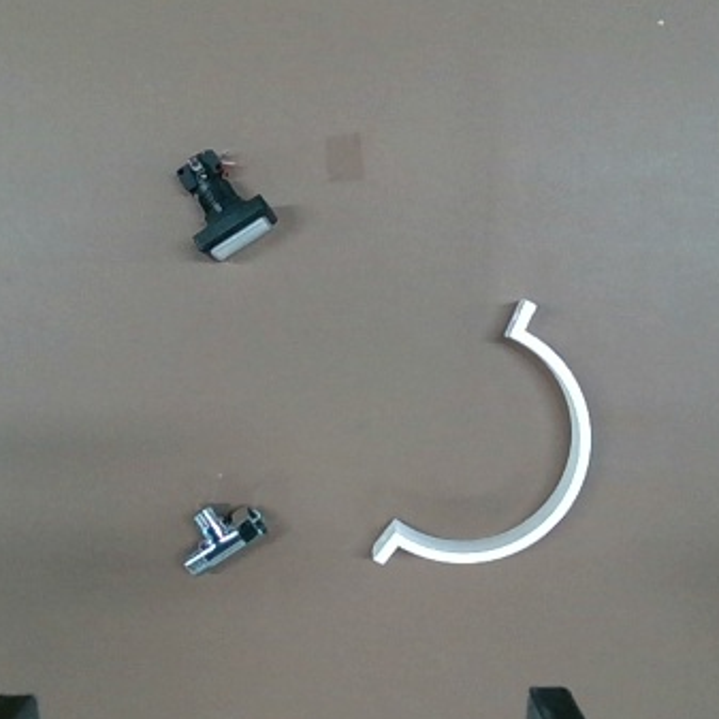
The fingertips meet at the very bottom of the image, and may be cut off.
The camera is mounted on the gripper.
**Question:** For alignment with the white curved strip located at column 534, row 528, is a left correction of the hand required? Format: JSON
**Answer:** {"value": false}

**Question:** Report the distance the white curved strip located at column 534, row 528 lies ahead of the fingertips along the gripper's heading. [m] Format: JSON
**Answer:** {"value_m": 0.369}

